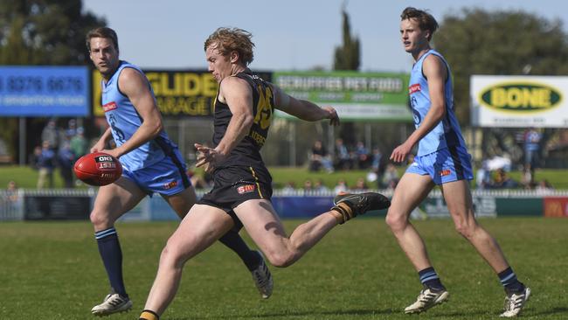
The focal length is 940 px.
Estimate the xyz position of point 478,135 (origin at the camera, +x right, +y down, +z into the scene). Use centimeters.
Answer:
(1514, -187, 7356)

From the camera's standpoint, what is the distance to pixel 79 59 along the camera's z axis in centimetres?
6738

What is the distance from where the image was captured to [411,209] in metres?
7.45

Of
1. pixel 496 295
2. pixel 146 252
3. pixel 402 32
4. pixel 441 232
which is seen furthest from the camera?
pixel 441 232

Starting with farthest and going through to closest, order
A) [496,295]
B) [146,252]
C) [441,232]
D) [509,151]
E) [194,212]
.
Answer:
[509,151]
[441,232]
[146,252]
[496,295]
[194,212]

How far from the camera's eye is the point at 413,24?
7309 mm

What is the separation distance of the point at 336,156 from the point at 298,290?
31.6 meters

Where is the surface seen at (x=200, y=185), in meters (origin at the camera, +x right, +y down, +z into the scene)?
(-2.48, 0.77, 28.12)

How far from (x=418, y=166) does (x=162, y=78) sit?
25682 millimetres

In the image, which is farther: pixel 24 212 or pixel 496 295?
pixel 24 212

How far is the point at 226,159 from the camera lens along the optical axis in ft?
20.7

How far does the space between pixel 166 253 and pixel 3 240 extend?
1281 cm

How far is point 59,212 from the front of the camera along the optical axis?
25.7m

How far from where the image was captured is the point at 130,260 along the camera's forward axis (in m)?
13.4

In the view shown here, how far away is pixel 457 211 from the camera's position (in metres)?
7.18

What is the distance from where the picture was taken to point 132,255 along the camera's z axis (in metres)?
14.3

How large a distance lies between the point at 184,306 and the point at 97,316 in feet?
3.09

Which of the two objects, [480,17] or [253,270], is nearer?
[253,270]

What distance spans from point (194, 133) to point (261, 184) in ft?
136

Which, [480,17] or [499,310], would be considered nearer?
[499,310]

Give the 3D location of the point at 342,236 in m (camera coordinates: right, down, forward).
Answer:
(1.14, 1.47, 18.22)

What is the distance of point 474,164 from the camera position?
1654 inches

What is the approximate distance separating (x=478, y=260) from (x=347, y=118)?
24046 mm
